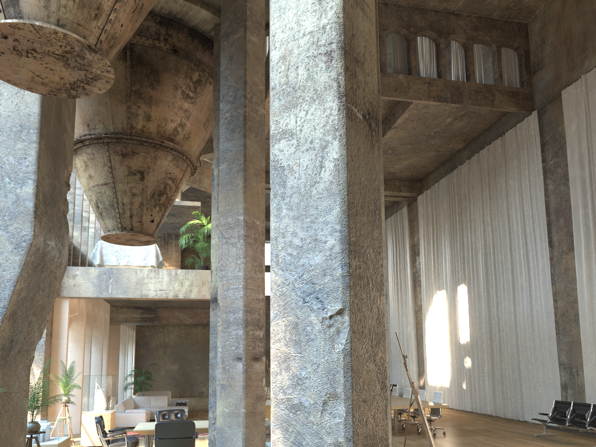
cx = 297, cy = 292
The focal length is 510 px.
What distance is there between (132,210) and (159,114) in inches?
55.7

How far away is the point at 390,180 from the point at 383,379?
20.5 meters

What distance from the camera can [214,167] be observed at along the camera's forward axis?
21.9ft

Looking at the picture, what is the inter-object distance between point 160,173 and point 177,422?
151 inches

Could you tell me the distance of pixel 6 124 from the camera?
4788mm

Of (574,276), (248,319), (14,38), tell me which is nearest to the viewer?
(14,38)

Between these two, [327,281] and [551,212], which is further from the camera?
[551,212]

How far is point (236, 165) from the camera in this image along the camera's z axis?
469cm

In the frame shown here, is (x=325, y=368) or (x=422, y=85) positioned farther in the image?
(x=422, y=85)

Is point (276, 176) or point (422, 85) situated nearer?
point (276, 176)

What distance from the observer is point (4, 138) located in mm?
4766

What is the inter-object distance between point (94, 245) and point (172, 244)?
8994 mm

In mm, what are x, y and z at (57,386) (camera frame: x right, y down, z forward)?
(-5424, 2108, 11528)

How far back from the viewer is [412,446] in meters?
10.8

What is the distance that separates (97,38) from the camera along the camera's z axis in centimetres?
315

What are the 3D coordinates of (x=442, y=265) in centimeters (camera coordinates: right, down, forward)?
(547, -105, 1942)

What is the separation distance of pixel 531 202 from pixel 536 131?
1.93 meters

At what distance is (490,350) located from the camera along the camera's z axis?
52.9 ft

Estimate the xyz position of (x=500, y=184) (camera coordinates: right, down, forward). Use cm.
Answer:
(626, -334, 1583)

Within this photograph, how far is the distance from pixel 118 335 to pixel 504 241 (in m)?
14.7

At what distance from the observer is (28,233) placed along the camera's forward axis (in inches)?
185

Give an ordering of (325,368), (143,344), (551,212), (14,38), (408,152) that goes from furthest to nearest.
1. (143,344)
2. (408,152)
3. (551,212)
4. (14,38)
5. (325,368)

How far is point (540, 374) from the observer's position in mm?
13932
